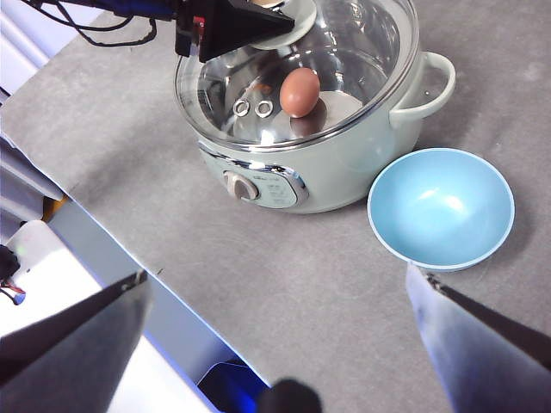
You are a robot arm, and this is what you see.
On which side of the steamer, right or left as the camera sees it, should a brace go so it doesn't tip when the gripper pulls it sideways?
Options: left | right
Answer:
left
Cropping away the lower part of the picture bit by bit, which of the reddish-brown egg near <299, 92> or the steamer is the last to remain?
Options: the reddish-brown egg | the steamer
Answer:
the reddish-brown egg
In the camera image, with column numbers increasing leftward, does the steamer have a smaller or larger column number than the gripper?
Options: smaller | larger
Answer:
smaller
